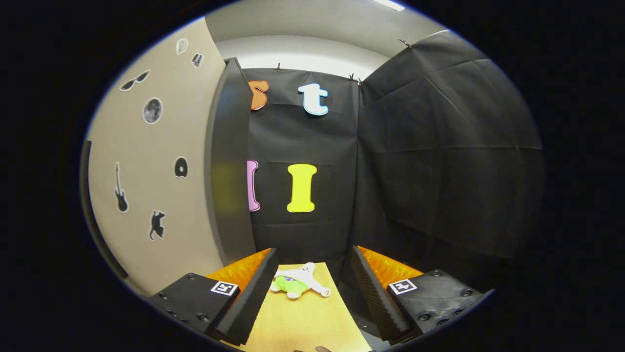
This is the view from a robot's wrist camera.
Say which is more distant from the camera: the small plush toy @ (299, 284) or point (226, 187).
The small plush toy @ (299, 284) is further away.

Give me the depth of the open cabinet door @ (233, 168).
Estimated at 0.414 metres.

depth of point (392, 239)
Depth: 0.616 metres.

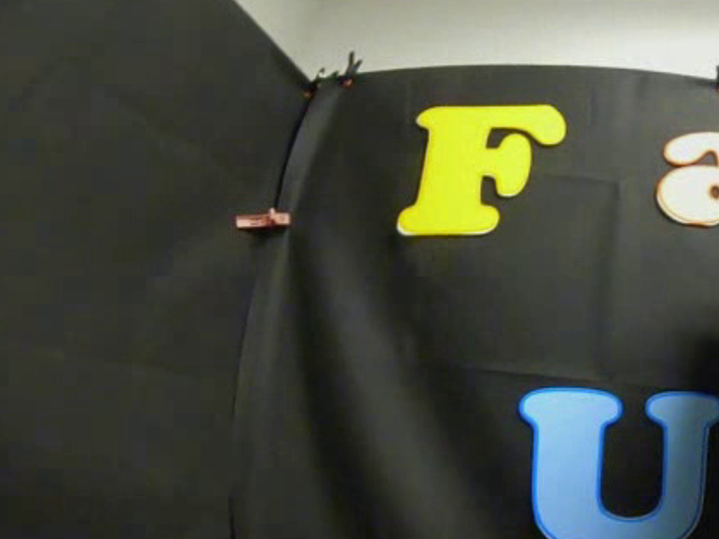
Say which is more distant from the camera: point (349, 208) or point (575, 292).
Point (349, 208) is further away.

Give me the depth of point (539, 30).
Estimated at 1.113 metres.

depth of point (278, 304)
Depth: 0.965 metres.

